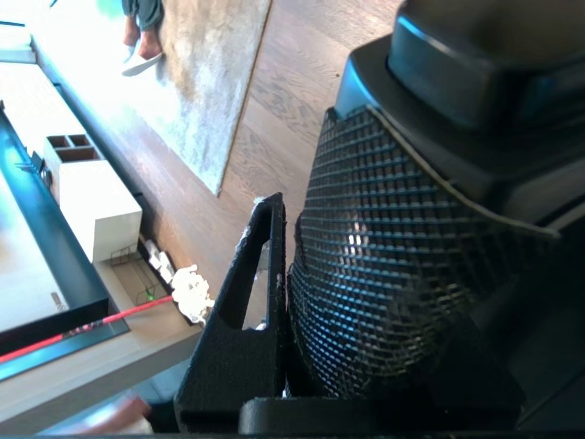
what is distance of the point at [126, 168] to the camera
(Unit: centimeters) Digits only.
293.3
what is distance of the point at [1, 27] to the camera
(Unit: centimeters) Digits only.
346.7
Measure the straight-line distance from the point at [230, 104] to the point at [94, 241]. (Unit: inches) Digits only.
55.2
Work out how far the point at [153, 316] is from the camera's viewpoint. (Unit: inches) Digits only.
98.2
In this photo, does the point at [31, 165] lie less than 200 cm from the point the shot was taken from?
Nope.
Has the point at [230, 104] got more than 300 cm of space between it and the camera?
Nope.
